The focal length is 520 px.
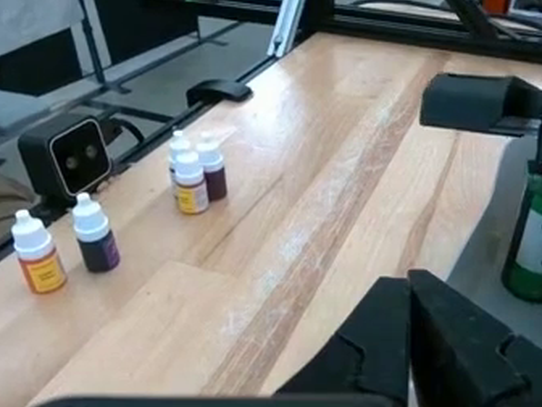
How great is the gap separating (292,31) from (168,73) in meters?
2.367

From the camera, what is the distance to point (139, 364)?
26.7 centimetres

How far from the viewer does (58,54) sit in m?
2.553

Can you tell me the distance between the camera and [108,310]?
29.9 cm

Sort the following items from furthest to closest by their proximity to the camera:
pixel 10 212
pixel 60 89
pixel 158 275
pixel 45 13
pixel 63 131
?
pixel 60 89
pixel 45 13
pixel 10 212
pixel 63 131
pixel 158 275

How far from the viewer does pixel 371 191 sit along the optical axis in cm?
38.0

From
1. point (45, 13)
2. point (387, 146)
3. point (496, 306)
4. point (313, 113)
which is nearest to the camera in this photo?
point (496, 306)

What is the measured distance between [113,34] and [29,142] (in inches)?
103.79

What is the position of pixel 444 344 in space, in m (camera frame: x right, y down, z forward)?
(0.025, 0.020, 0.073)

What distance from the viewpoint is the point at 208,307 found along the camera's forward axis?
0.295m

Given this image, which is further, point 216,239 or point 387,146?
point 387,146

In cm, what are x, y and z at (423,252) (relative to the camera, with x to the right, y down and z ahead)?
(9.6, 3.1, 32.0)

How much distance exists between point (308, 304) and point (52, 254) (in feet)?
0.467

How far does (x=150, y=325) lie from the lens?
0.287m

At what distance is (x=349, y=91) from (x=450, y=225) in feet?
0.766

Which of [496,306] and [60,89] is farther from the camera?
[60,89]

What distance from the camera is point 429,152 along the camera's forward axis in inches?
16.69

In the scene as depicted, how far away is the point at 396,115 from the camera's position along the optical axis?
48.1 centimetres

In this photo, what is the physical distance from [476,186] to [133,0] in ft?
9.127

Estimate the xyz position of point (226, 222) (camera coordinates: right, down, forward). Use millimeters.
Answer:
(-28, 12, 358)

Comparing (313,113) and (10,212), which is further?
(10,212)

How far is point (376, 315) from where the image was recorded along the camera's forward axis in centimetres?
8.0

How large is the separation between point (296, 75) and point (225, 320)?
0.354m
